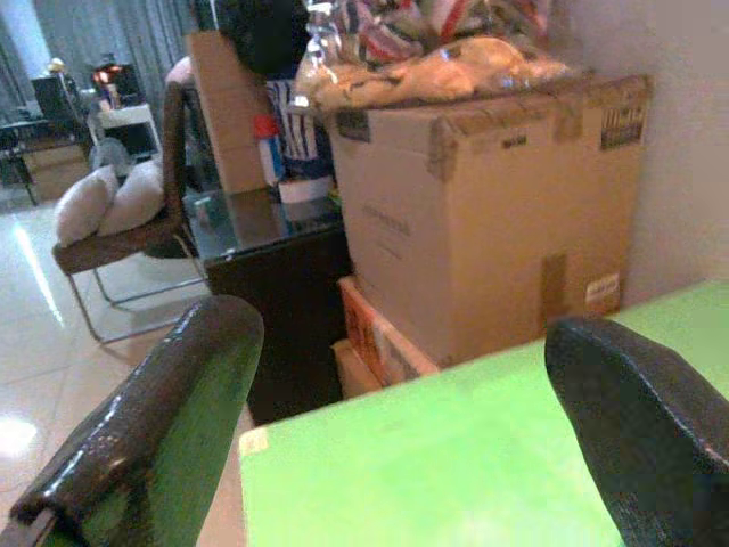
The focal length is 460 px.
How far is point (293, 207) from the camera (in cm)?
100.7
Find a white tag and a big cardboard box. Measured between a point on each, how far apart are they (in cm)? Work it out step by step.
White tag: pixel (604, 287), depth ≈ 66.3 cm
Big cardboard box: pixel (490, 207), depth ≈ 52.5 cm
Gap across the image ≈ 22.2 cm
Depth gap = 66.3 - 52.5 = 13.8 cm
Total distance = sqrt(gap across the image^2 + depth gap^2) = sqrt(22.2^2 + 13.8^2) = 26.1 cm
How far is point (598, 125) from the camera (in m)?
0.554
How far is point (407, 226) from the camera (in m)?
0.605
